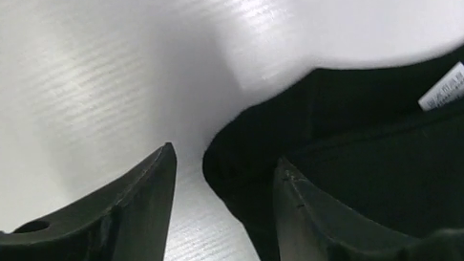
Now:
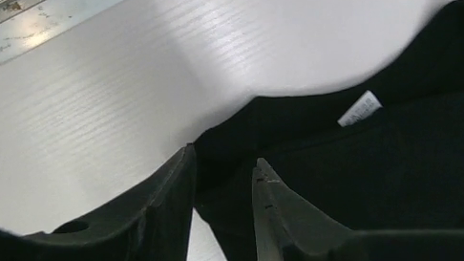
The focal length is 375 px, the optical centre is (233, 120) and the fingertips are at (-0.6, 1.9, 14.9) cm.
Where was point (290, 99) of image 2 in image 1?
[358, 73]
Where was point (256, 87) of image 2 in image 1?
[312, 57]
